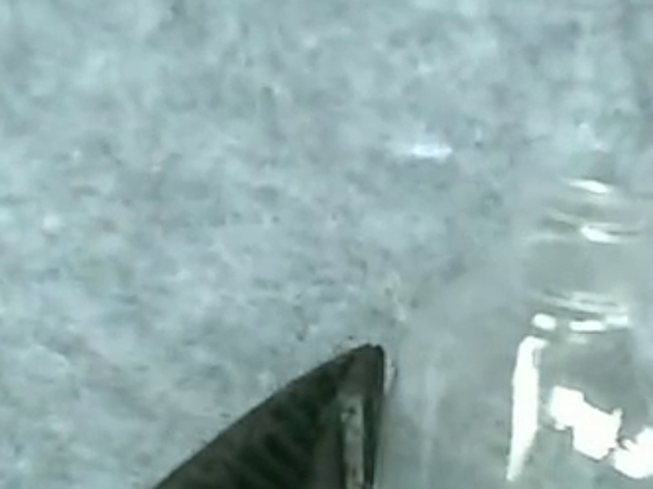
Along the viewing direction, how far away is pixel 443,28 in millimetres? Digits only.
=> 108
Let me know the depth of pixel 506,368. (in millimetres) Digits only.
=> 117
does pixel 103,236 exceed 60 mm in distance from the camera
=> Yep.
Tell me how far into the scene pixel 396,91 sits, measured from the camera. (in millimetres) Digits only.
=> 113
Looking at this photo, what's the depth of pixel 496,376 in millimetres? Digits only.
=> 118
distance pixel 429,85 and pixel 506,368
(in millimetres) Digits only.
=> 39
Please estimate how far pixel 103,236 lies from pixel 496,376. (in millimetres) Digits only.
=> 57
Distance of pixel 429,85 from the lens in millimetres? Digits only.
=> 111
